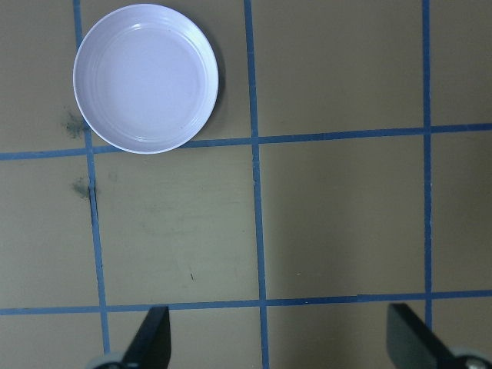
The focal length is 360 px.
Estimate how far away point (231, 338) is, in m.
0.54
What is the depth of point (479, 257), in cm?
51.0
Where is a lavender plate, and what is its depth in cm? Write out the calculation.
Location: (146, 77)
Opposite edges: (72, 79), (218, 79)
Size in pixels = 218 - 72 = 146 px
True size ≈ 20.0 cm
Distance = focal length × true size / size in pixels = 360 × 20.0 / 146 = 49.3 cm
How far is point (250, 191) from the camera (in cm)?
51.4
